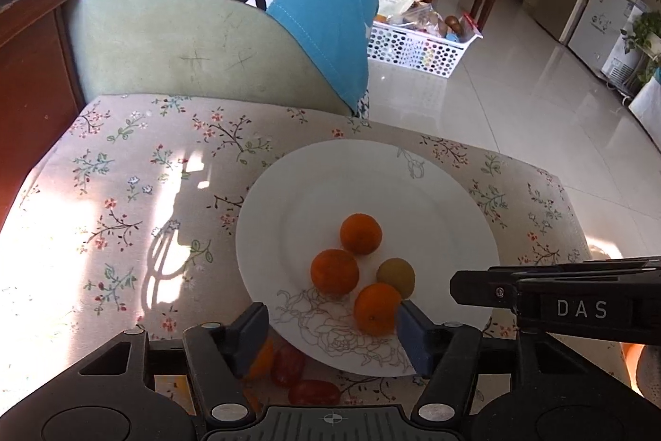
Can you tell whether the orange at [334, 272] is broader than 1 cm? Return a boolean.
true
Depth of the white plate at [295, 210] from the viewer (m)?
0.271
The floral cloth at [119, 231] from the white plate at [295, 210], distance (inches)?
5.6
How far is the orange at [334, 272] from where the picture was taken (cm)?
22.3
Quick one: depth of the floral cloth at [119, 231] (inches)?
9.4
